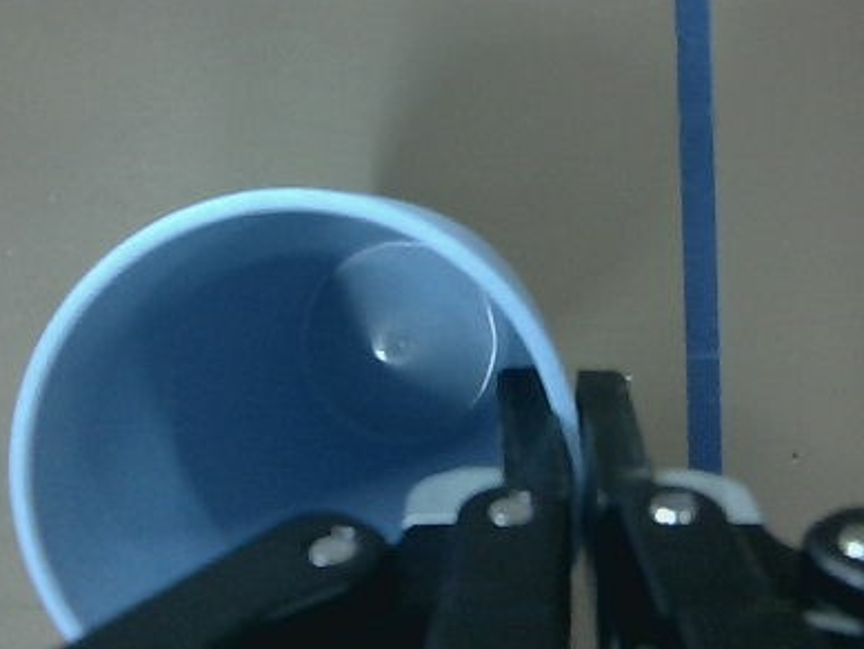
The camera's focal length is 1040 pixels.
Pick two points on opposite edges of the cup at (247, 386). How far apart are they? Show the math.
Actual size ≈ 7.2 cm
Edge pixels: (9, 461), (528, 298)
Size in pixels = √((528 - 9)² + (461 - 298)²) = 544 px
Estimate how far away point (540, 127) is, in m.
0.296
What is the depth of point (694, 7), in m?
0.292
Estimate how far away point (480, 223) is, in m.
0.298
